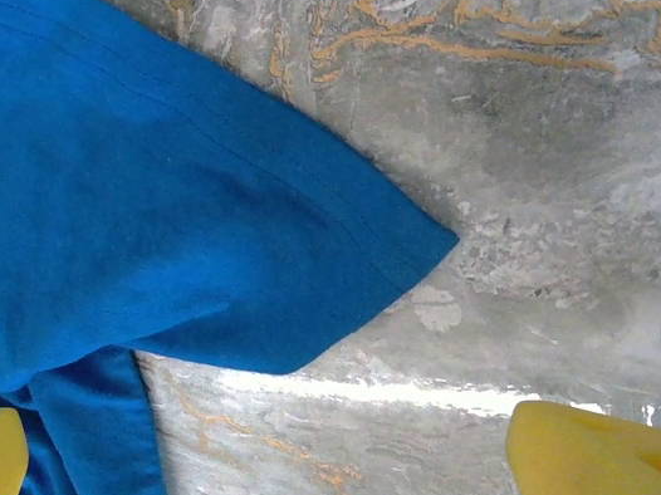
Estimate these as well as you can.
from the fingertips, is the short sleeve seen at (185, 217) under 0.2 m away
yes
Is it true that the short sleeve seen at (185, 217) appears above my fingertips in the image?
yes
